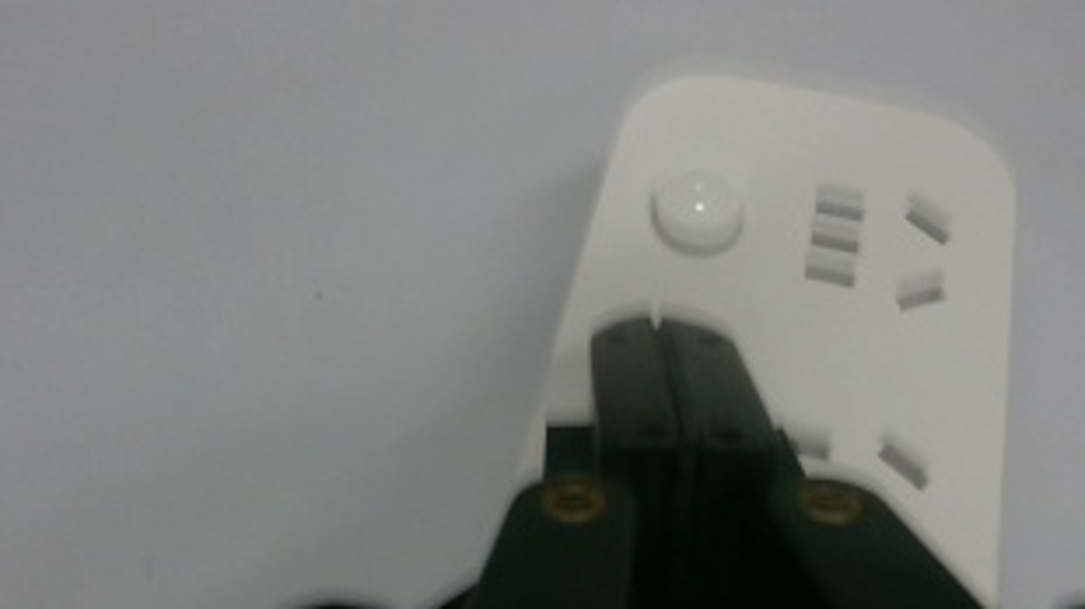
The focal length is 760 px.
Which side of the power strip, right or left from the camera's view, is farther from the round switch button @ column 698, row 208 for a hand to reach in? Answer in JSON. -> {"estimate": "right"}
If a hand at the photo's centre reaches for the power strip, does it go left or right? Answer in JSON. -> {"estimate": "right"}
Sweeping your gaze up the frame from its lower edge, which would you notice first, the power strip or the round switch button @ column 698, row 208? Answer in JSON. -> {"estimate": "the power strip"}
